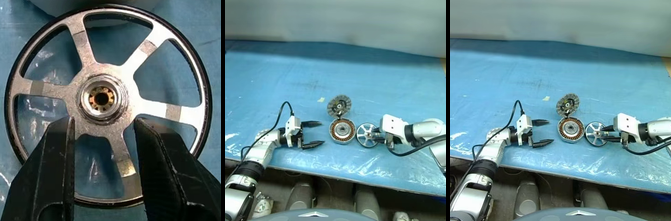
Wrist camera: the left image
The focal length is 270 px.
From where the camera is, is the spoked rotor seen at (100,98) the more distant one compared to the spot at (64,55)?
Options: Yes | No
No
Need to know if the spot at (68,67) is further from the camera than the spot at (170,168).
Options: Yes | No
Yes
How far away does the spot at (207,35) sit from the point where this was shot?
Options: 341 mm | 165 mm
165 mm
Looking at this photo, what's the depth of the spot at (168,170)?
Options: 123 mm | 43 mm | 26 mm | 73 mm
73 mm
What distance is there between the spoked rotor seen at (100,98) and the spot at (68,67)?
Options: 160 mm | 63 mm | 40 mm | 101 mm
40 mm
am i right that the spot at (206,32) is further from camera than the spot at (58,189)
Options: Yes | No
Yes
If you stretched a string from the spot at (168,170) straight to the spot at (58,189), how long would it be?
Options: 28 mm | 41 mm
28 mm
